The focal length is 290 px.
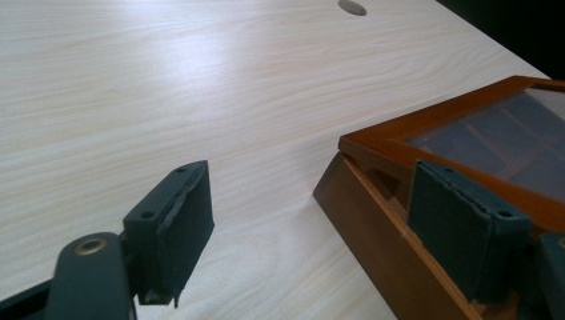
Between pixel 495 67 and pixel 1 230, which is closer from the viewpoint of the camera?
pixel 1 230

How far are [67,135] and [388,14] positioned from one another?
486 mm

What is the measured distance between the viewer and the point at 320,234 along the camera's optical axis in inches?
8.04

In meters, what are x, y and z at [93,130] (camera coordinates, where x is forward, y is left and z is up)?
(0.212, 0.139, 0.022)

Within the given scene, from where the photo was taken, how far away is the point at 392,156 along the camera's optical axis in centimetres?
15.8

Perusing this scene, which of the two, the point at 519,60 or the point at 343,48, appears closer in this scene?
the point at 343,48

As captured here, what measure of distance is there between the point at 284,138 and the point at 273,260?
107 mm

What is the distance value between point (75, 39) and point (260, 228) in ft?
0.81

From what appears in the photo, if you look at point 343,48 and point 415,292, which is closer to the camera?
point 415,292

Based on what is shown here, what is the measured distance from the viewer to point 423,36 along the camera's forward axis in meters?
0.46

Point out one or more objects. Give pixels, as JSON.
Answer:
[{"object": "raised lid", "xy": [467, 134]}]

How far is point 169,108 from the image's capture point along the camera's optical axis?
24.1 centimetres

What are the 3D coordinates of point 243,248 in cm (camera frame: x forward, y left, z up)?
(18.5, 2.5, -5.6)

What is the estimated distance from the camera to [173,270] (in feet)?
0.23

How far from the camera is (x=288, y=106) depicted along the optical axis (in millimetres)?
278

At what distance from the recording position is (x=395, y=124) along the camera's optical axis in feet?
0.65

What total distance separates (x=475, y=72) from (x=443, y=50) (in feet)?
0.19

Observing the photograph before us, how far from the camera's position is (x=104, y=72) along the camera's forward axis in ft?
0.81
